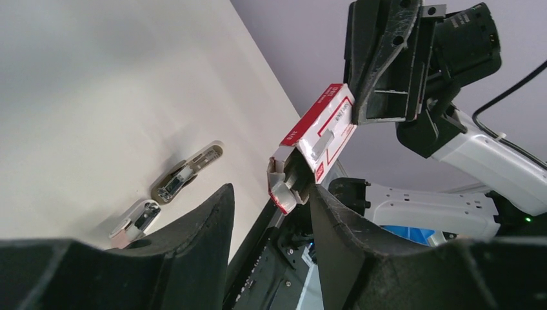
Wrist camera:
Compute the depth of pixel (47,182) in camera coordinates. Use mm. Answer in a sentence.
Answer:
Pixel (47,182) sits about 266 millimetres away.
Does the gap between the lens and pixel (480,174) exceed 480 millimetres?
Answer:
no
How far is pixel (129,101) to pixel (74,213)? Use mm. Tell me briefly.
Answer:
Around 156 millimetres, point to point.
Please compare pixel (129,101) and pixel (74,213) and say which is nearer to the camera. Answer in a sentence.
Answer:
Pixel (74,213) is closer to the camera.
